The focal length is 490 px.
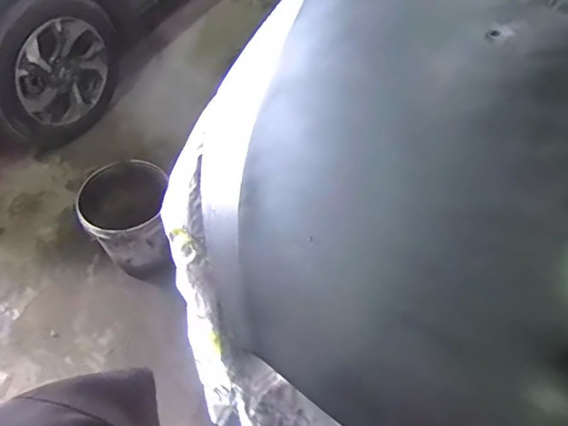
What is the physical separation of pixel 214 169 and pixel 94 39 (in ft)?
6.392

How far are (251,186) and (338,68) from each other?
0.965 feet

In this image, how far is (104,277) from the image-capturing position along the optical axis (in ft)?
6.249

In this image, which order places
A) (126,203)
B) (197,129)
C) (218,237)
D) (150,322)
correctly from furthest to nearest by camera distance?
1. (126,203)
2. (150,322)
3. (197,129)
4. (218,237)

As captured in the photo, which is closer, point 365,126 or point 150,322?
point 365,126

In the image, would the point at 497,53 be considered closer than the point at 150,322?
Yes

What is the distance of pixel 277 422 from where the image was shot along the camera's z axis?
0.943 meters

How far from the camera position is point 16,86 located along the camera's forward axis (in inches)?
90.23

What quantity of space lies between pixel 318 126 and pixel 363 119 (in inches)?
3.35

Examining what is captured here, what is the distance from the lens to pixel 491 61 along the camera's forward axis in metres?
0.916

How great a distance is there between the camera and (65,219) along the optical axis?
2.094 metres

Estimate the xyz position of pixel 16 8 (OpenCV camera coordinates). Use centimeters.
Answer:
(-117.0, -89.3, 214.8)

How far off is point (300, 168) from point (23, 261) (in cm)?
158.4

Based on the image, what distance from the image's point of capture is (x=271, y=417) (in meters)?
0.944

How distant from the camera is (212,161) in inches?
42.46

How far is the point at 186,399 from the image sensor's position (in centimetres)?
154.8

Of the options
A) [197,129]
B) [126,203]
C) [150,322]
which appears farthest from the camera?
[126,203]

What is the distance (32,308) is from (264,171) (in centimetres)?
132.9

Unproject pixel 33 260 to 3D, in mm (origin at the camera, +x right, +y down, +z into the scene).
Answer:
(-1040, 197, 2042)

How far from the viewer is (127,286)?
1869mm

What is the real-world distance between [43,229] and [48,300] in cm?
37.8

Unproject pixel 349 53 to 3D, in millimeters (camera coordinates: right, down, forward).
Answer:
(128, -315, 972)

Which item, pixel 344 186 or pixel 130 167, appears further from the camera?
pixel 130 167
